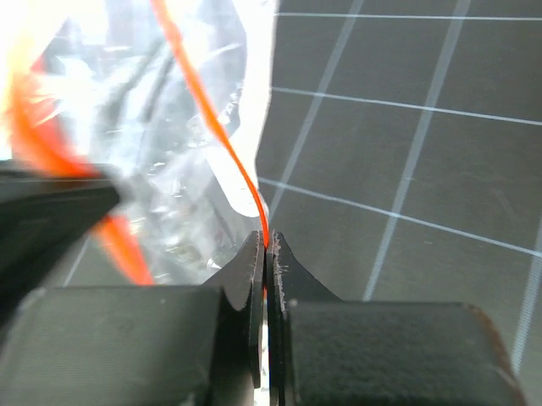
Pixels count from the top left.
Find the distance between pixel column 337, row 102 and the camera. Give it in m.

0.339 metres

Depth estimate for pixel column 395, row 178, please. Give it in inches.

11.5 inches

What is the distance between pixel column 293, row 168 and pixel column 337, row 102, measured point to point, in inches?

3.3 inches

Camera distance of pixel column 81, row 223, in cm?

13.4 centimetres

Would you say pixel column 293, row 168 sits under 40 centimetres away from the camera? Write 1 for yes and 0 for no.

1

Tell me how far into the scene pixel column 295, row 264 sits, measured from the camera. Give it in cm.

10.5 centimetres

